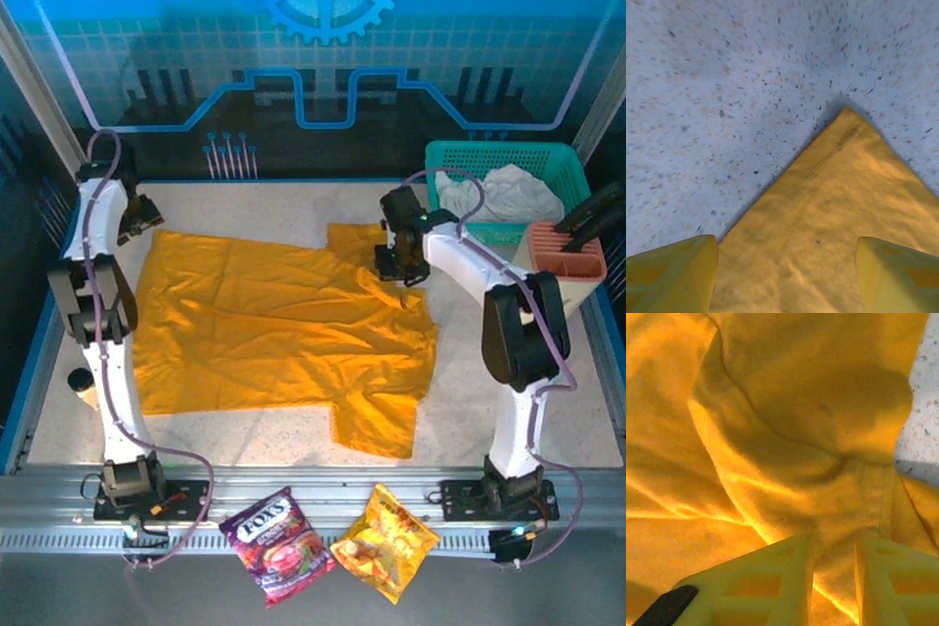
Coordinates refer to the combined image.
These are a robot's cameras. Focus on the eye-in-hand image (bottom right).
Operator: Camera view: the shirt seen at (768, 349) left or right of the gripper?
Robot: Looks like left.
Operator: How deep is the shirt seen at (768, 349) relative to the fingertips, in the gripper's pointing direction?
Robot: 7.3 centimeters.
